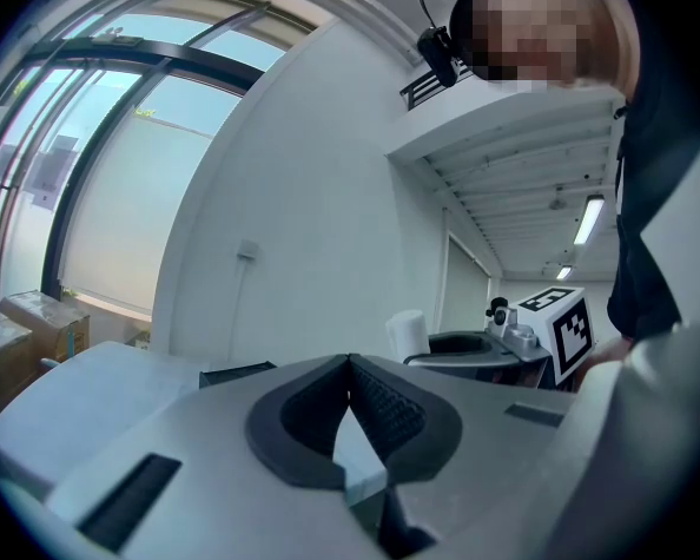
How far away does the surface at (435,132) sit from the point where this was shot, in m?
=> It's about 1.108 m away.
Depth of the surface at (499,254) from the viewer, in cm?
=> Depth: 378.7 cm.
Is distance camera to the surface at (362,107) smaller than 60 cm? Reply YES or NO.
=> NO.
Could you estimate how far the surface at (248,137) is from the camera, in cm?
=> It's roughly 72.0 cm from the lens.
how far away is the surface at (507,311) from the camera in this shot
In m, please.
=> The surface at (507,311) sits about 0.159 m away.
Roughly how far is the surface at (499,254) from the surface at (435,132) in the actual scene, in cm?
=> It's about 414.3 cm.
